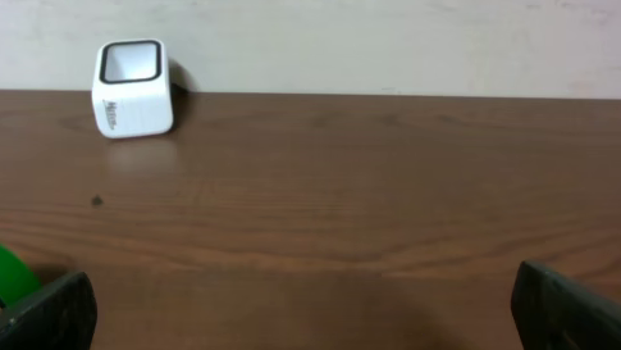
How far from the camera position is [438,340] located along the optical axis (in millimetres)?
276

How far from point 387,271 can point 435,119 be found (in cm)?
27.2

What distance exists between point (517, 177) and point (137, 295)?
14.52 inches

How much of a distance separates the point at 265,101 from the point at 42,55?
0.333 meters

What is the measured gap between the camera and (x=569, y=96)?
0.580 metres

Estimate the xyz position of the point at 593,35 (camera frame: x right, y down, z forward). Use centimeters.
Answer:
(36.2, -17.9, 53.1)

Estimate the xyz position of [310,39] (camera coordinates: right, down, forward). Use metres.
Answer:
(0.000, -0.182, 0.548)

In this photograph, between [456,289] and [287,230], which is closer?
[456,289]

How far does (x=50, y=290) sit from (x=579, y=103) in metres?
0.663

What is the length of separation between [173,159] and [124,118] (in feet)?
0.259

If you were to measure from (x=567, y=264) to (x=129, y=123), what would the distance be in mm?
449

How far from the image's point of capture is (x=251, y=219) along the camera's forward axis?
37.0cm

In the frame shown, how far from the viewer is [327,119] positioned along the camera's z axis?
529mm

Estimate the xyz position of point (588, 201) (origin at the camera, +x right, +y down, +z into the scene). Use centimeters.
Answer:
(26.0, 2.5, 39.8)

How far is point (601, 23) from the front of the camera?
52.2 centimetres

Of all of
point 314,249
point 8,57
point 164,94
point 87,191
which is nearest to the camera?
point 314,249

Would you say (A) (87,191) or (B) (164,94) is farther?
(B) (164,94)

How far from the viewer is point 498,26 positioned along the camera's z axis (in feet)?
1.733

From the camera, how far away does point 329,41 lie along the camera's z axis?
0.548m

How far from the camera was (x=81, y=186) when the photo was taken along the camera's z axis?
1.334 ft

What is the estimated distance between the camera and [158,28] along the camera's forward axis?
1.795 feet

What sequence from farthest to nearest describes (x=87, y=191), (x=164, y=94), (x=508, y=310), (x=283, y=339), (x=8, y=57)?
(x=8, y=57)
(x=164, y=94)
(x=87, y=191)
(x=508, y=310)
(x=283, y=339)

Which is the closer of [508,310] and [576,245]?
[508,310]
